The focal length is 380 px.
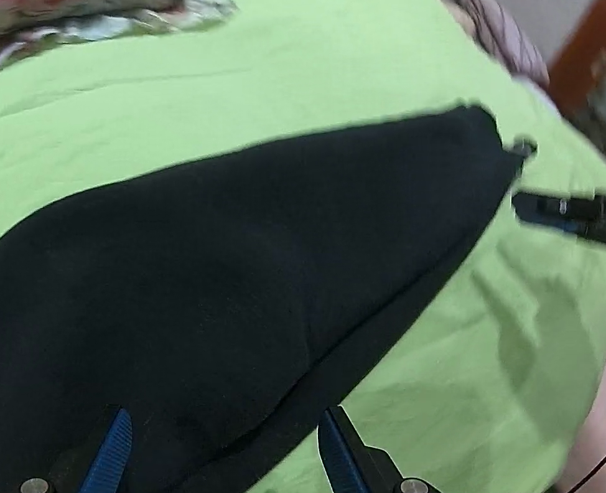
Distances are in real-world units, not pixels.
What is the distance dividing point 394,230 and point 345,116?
145 millimetres

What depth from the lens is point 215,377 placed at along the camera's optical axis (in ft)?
0.492

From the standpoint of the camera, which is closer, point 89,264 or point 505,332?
point 89,264

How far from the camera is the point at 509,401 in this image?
23.8 cm

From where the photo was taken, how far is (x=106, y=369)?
0.435ft

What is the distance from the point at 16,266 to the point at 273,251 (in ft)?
0.406

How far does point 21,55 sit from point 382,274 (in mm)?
344

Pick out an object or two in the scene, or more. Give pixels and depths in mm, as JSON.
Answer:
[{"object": "green bed sheet", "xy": [170, 81], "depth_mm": 295}]

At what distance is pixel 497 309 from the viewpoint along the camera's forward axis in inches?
10.97

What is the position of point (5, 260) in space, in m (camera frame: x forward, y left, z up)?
(0.137, 0.132, -0.001)

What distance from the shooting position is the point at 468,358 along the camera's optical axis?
243mm

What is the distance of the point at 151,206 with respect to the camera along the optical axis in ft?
0.573

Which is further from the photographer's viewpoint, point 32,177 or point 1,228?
point 32,177

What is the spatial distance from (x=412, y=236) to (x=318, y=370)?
0.376 ft

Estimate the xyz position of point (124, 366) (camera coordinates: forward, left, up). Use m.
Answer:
(0.136, 0.071, -0.047)

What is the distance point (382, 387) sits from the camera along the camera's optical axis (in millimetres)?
211

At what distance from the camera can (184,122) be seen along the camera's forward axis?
0.272 metres
